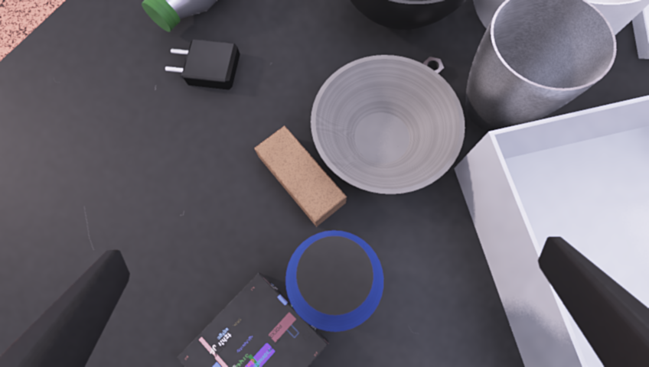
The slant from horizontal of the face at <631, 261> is 0°.
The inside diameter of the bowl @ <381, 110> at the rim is 110 mm.
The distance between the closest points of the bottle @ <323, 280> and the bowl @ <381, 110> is 44 mm.
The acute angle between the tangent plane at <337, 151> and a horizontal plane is 45°.
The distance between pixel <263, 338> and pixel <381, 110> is 203 mm.
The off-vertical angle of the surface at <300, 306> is 22°.
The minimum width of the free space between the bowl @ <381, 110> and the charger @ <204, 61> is 84 mm.
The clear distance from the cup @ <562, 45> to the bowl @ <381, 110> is 10 mm.
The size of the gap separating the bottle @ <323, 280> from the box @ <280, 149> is 22 mm.
